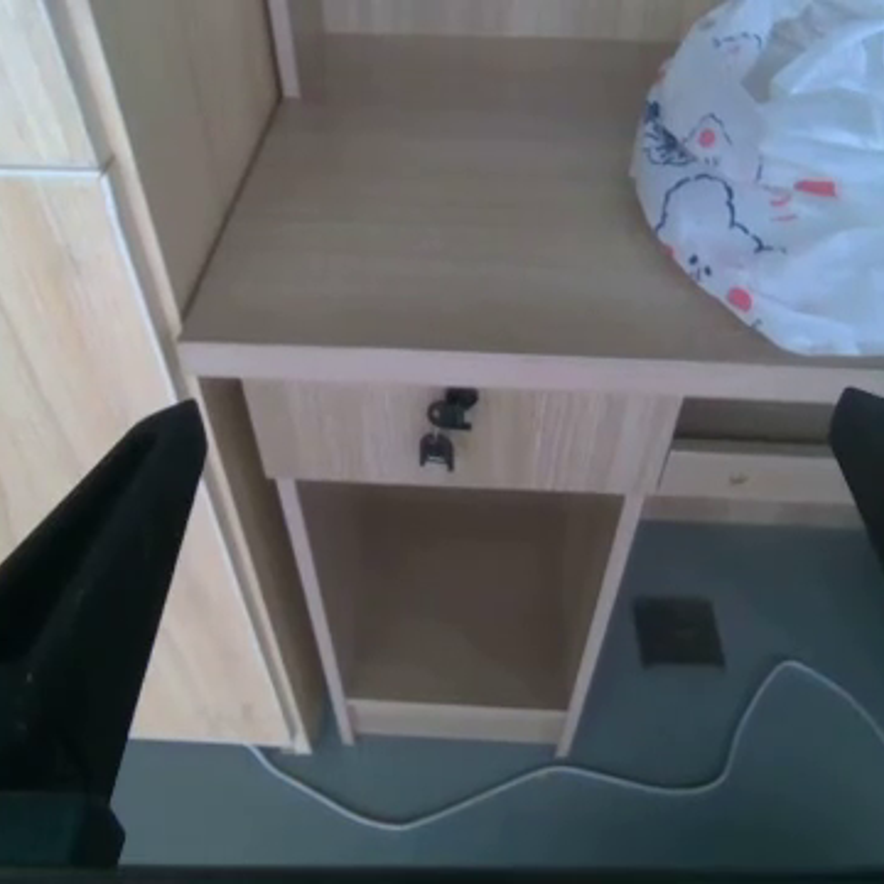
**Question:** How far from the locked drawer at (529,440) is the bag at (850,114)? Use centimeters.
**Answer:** 25 centimeters

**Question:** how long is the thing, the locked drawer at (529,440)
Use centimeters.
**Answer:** 27 centimeters

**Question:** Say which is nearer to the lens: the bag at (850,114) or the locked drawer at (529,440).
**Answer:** The bag

